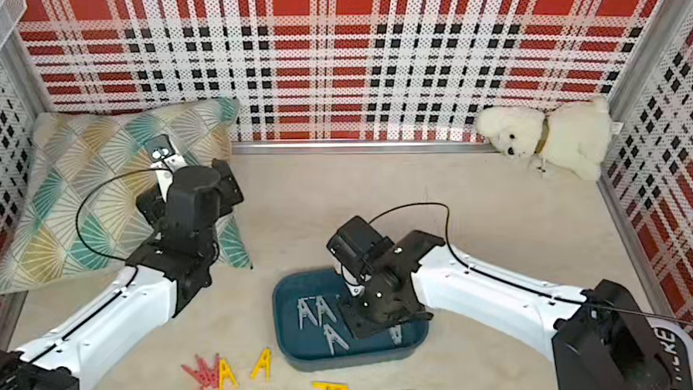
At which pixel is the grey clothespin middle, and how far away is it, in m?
(334, 338), 0.944 m
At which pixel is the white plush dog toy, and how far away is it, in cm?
(574, 138), 116.0 cm
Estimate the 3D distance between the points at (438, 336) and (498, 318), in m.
0.392
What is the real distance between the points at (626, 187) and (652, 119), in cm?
15.5
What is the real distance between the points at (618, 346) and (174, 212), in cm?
48.2
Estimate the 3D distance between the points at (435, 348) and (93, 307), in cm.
59.1
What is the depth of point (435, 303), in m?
0.635
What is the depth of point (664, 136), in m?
1.062
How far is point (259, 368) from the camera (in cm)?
91.1
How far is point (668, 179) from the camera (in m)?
1.053
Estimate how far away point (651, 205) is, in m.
1.097
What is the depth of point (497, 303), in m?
0.559
